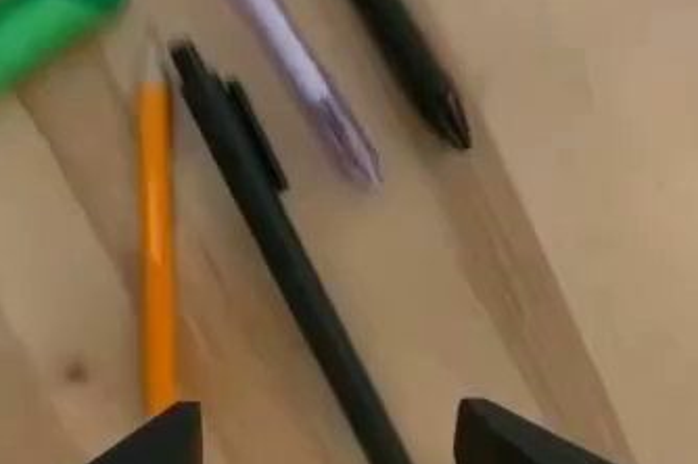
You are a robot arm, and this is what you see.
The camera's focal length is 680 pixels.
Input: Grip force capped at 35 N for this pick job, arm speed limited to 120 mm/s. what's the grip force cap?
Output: The grip force is capped at 35 N.
Input: Compute the lateral displacement of the black pen located at [306, 306] from the center of the fingertips.
Output: Left by 0.5 centimeters
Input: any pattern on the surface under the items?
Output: Wood grain with darker bands
Input: How far is the black pen located at [306, 306] beyond where the jaws currently end, along the gripper axis?
Output: 6.1 centimeters
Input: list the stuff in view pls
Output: Black pens, a light purple pen, an orange pencil-like item, part of a green object, gripper tips
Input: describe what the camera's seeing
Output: A blurry view of a few pens and an orange pencil-like item lying on a wooden surface, with part of a green object in the corner and dark gripper tips at the bottom edge.
